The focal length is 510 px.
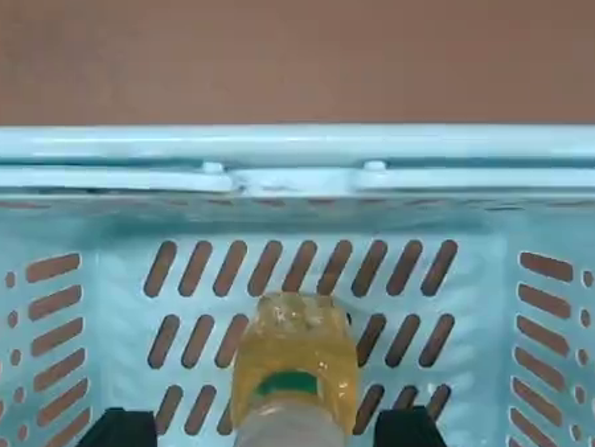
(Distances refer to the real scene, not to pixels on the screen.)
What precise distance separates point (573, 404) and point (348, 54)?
22.9 centimetres

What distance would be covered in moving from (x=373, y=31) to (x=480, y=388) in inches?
9.23

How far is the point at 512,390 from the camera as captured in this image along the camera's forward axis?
305 mm

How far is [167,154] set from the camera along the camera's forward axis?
0.140 m

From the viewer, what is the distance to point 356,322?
0.323 meters

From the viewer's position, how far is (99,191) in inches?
5.91

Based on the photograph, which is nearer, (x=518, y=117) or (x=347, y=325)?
(x=347, y=325)

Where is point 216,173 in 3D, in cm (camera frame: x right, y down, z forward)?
(-2.3, -1.4, 14.4)

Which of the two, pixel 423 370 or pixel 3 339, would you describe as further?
pixel 423 370

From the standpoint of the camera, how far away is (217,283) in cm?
32.2

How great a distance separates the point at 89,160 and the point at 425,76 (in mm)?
230

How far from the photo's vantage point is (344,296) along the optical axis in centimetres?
32.2

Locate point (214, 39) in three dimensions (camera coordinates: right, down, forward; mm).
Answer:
(-49, -110, 313)

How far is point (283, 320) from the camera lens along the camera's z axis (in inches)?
10.53

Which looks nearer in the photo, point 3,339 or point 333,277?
point 3,339

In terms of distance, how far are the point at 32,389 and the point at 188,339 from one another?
97 millimetres

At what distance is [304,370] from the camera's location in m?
0.213

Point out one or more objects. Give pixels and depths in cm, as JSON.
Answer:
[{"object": "juice bottle", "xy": [294, 366], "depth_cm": 21.6}, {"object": "blue basket", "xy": [271, 152], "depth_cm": 14.1}]
